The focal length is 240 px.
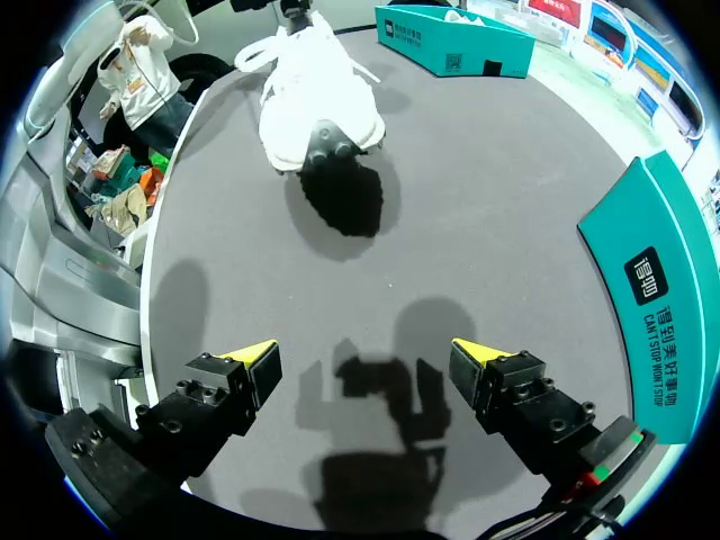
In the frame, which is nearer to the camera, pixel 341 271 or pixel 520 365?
pixel 520 365

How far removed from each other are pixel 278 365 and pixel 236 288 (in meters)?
0.167

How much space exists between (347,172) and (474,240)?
0.172 meters

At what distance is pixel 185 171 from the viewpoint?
1.190 feet

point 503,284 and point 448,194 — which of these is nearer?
point 503,284

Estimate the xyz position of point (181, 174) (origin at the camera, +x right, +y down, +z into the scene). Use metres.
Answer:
(-0.377, -0.173, 0.361)

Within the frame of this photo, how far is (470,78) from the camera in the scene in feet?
1.233

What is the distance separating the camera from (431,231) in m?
0.240

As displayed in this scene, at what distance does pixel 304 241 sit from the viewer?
0.832 ft

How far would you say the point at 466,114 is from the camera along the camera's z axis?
0.317 metres

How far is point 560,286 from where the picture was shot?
0.639 feet

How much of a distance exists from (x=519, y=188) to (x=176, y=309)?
47.8cm

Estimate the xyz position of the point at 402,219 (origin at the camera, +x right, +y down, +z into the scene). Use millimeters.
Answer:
(39, -41, 249)

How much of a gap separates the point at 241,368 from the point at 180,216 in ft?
1.214

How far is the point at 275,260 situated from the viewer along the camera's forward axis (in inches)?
9.81

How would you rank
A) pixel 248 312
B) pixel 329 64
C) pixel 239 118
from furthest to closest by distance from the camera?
pixel 239 118
pixel 248 312
pixel 329 64

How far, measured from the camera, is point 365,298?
0.724ft

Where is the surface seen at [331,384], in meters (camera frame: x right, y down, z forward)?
(-0.030, 0.113, 0.192)

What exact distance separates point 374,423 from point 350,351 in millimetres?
71

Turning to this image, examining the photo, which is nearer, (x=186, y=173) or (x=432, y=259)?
(x=432, y=259)

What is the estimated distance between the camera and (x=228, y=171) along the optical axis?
0.327 m

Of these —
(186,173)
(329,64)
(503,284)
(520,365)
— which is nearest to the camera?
(520,365)

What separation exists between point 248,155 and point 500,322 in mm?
420
